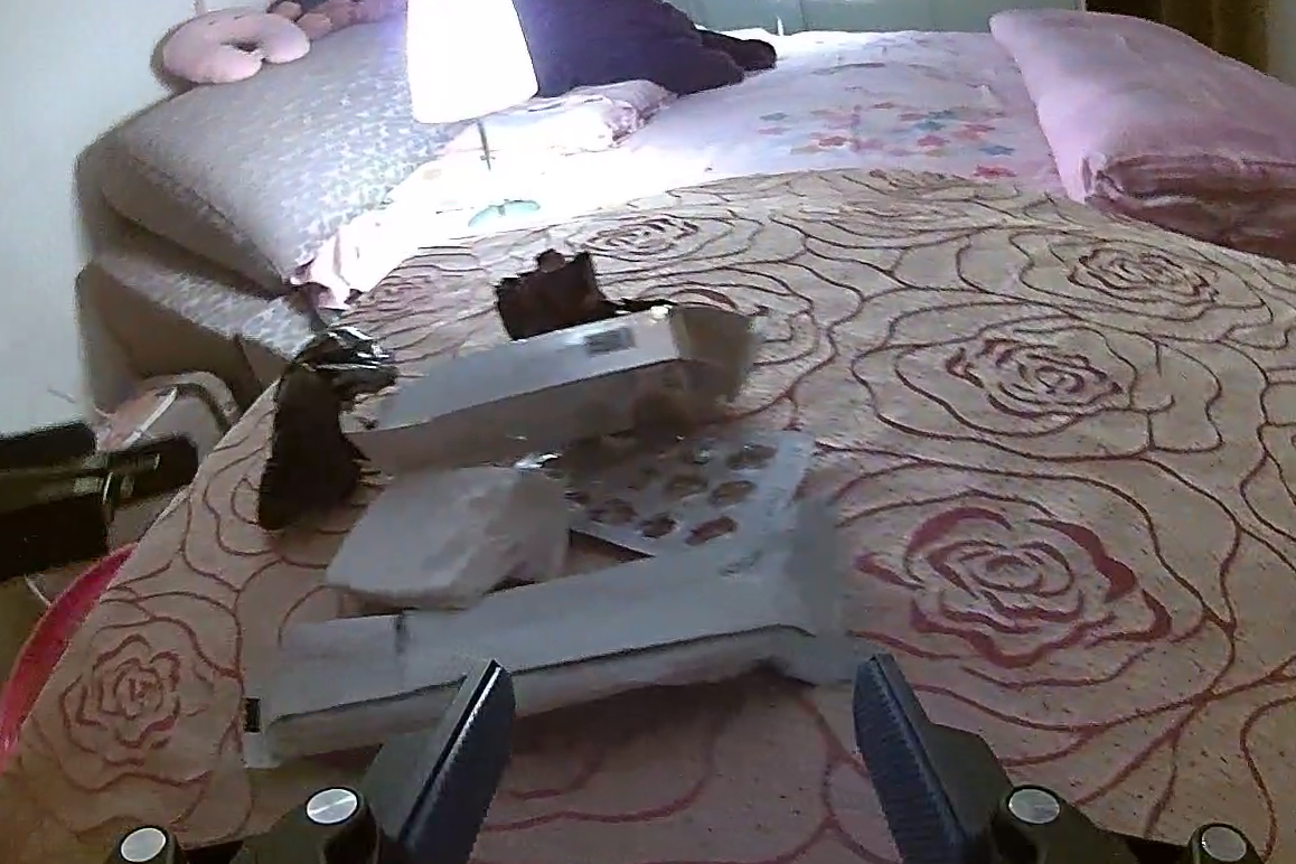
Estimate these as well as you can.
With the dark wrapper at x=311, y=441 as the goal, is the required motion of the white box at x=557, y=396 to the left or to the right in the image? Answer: Left.
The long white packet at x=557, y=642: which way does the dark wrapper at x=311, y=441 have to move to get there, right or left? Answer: Right.
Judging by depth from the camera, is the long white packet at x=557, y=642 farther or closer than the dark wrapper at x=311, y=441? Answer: Closer.
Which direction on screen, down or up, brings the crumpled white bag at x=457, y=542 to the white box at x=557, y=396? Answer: Up.
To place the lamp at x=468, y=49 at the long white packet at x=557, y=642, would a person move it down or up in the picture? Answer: Down.
